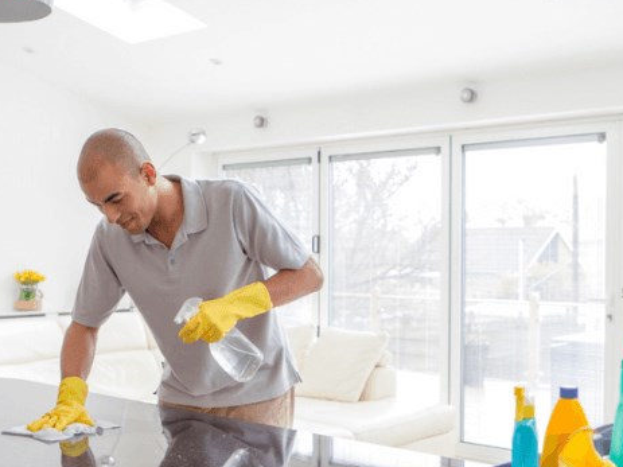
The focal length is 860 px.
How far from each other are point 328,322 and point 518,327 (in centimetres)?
148

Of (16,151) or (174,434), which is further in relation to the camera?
(16,151)

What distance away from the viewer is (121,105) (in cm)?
678

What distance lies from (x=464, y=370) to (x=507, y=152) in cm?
141

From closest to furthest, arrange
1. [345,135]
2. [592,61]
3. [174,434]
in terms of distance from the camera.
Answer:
[174,434] → [592,61] → [345,135]

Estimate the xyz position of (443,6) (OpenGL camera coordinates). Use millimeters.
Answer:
(651, 1120, -4286)

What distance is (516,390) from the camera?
3.58 ft

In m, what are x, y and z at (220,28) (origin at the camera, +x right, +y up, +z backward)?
(-0.53, 1.18, -5.03)

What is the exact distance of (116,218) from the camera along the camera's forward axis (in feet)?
6.63

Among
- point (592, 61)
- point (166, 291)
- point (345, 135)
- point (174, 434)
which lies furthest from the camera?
point (345, 135)

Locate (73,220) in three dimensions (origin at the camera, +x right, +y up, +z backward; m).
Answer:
(-1.87, 0.10, -6.82)

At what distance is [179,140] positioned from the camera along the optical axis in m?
6.83

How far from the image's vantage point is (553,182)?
17.0 feet

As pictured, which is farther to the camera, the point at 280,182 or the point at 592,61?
the point at 280,182

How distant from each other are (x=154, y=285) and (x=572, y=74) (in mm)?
3311

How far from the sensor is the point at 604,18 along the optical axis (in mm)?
4104

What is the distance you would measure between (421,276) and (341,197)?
0.89 m

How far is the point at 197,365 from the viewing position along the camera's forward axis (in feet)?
6.76

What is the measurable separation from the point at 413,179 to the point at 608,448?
4.62 meters

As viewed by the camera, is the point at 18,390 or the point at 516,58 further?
the point at 516,58

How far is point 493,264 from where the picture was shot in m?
5.39

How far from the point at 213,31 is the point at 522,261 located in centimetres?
232

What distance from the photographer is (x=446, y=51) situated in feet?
15.7
